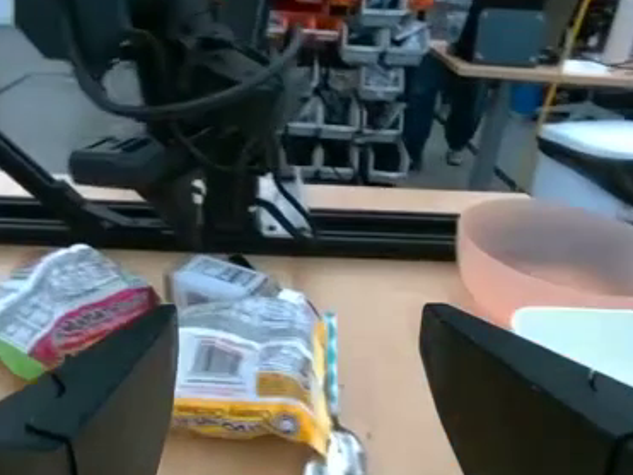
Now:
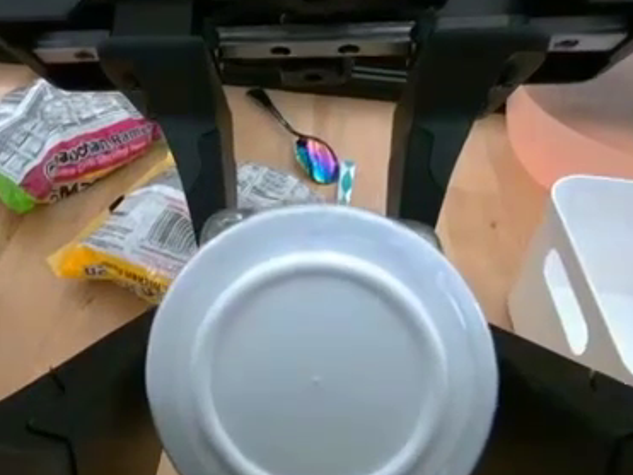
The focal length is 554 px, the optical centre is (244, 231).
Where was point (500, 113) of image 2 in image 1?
[452, 261]
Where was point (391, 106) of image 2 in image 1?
[357, 262]
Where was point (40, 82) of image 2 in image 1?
[48, 259]
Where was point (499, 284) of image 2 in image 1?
hidden
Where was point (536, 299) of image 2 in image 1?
hidden
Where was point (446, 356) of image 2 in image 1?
moved
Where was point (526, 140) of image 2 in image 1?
[478, 282]
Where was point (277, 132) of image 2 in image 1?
hidden
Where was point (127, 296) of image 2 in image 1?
hidden
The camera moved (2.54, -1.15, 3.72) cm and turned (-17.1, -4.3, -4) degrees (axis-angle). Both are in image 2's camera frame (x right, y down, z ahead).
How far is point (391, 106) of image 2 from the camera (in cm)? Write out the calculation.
Same point in image 1: (357, 262)
Lens distortion: small
Corrected for the turn = (357, 262) rotated by (17.1, 4.3, 4) degrees = (408, 103)
Parallax in x = 408 - 391 = 17 px
Pixels from centre = 408 - 244 = 164 px
Depth = (focal length × move right - pixels from centre × move ahead) / parallax = (554 × 2.54 - 164 × 3.72) / 17 = (1407.16 - 610.08) / 17 = 797.08 / 17 = 46.9 cm
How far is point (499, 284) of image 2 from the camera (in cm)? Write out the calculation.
Same point in image 1: hidden, so can't triangulate
Depth by eye ≈ 33.8 cm
